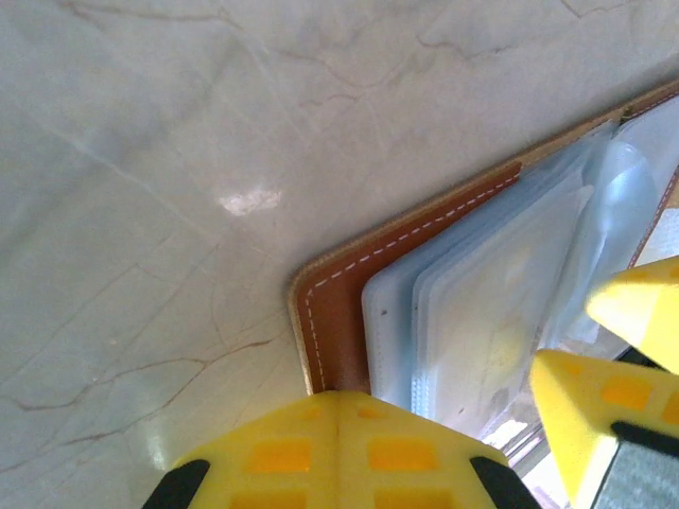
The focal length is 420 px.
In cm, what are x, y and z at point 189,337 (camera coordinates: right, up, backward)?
(-2.2, -1.3, -6.4)

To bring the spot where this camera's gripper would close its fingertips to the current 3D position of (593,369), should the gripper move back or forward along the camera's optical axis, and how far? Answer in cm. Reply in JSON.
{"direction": "forward", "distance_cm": 1.9}

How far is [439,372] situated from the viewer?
0.344 ft

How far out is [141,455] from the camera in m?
0.07

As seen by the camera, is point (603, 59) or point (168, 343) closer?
point (168, 343)

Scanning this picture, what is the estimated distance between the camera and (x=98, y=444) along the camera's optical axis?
6.3cm

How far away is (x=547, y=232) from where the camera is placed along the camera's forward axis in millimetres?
112

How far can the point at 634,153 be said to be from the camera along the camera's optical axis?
0.14 metres

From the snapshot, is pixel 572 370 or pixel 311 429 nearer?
pixel 311 429

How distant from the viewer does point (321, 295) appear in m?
0.07

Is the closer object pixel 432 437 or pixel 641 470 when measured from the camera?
pixel 432 437

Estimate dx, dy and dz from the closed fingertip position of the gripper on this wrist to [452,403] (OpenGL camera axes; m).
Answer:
(0.034, -0.008, -0.028)

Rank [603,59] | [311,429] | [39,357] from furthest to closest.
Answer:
[603,59], [311,429], [39,357]

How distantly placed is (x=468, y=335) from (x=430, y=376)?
0.048ft

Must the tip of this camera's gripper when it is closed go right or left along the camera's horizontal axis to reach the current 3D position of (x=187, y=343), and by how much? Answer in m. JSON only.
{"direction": "left", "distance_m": 0.023}

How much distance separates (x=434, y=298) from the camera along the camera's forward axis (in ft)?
0.28

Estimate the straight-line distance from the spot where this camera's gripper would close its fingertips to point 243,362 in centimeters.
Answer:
3.0

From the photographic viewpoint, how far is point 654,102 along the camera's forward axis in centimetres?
12.2

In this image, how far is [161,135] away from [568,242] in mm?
121

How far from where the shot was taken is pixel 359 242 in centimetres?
7.5

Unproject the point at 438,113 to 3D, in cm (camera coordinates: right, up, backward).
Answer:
(1.8, 2.5, -7.2)

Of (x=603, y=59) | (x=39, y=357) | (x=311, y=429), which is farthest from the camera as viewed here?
(x=603, y=59)

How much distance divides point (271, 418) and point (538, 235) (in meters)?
0.08

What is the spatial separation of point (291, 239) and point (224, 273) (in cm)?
1.2

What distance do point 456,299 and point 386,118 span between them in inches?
1.79

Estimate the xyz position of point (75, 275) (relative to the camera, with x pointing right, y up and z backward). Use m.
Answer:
(-0.031, -0.002, -0.049)

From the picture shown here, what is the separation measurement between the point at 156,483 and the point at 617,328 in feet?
0.51
